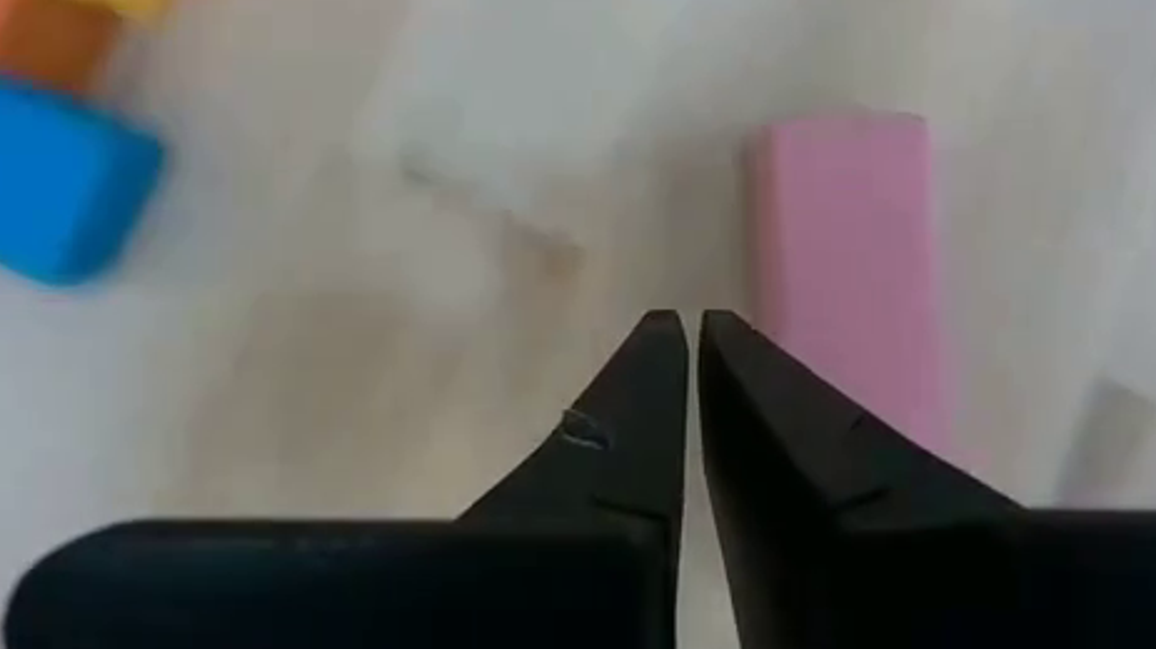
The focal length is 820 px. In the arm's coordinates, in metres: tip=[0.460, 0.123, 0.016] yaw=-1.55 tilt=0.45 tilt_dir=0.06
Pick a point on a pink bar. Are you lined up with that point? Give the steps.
Pink bar: pixel (847, 270)
Going straight down, the gripper lands at: (695, 343)
Gap right in the picture ≈ 0.022 m
Gap up in the picture ≈ 0.012 m
Picture right, in the arm's axes = (cos(yaw), sin(yaw)) = (cos(-1.55), sin(-1.55)) = (0.021, -1.000)
Picture up, in the arm's axes = (-sin(yaw), cos(yaw)) = (1.000, 0.021)
Move = gap right · picture right + gap up · picture up = 0.022 · (0.021, -1.000) + 0.012 · (1.000, 0.021) = (0.012, -0.022) m
New position = tip + move = (0.460, 0.123) + (0.012, -0.022) = (0.472, 0.101) m
Length of the move = √(0.012² + (-0.022)²) = 0.025 m
Lined up (within 0.02 m)? 0.025 ≥ 0.02, so no
